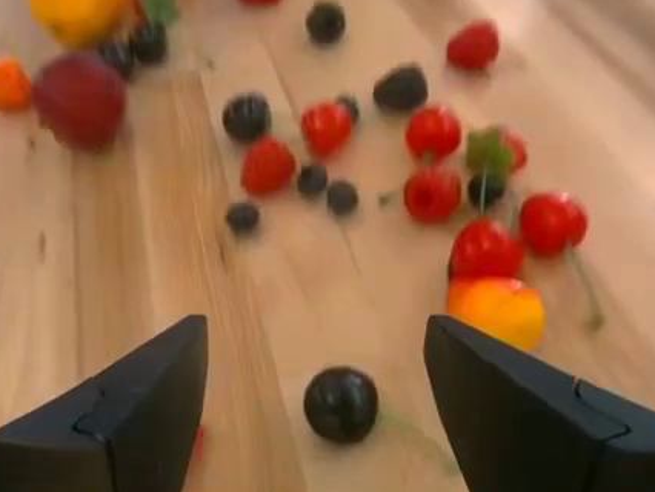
If this picture were rotated 180 degrees, would the dark round berry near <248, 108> end up to the left or right of the strawberry near <472, 45>?
right

Which image direction, right or left, takes a centred tool away from the strawberry near <472, 45>?
left

